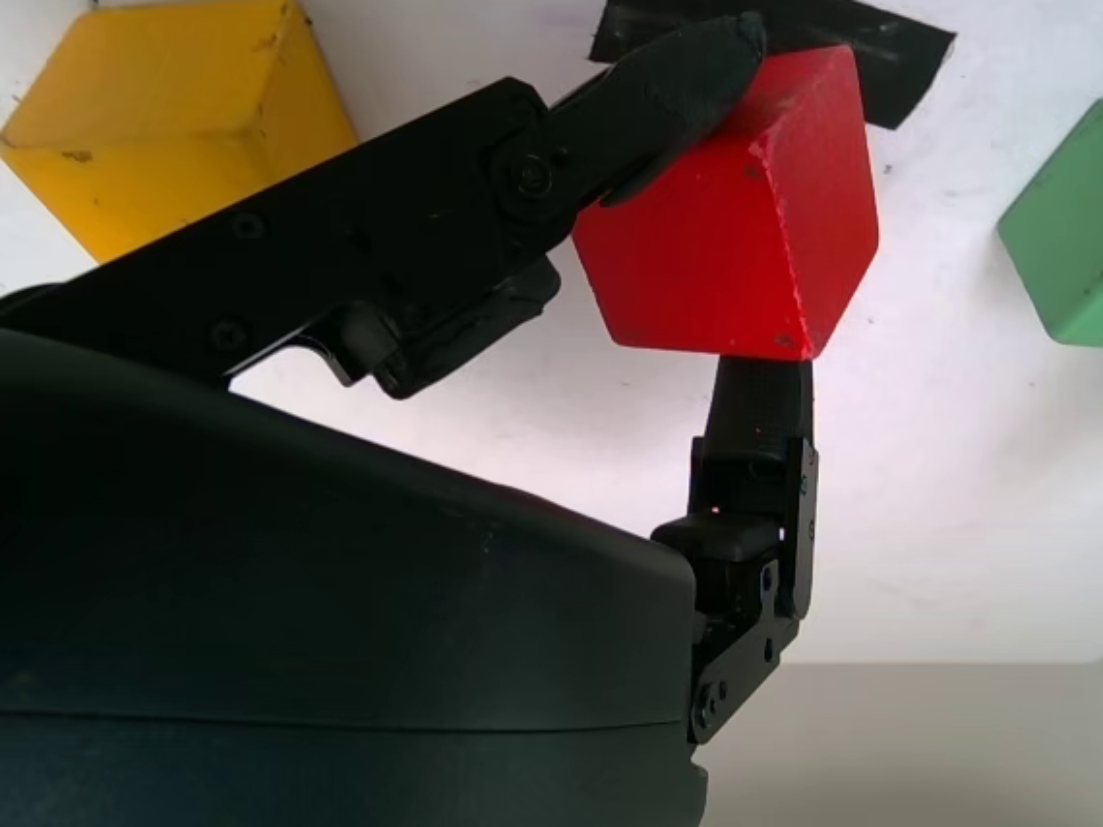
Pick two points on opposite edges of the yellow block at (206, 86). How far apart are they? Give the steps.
True span ≈ 6.2 cm
Endpoints: (16, 175), (314, 36)
Apparent span = √((314 - 16)² + (175 - 36)²) = 329 px
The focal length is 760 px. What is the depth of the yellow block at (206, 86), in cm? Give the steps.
Distance = focal length · true span / apparent span = 760 · 6.2 / 329 = 14.3 cm
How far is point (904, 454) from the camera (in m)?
0.38
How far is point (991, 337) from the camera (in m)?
0.30
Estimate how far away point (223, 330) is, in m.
0.07
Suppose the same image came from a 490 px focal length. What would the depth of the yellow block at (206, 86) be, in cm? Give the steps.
Distance = focal length · true span / apparent span = 490 · 6.2 / 329 = 9.2 cm
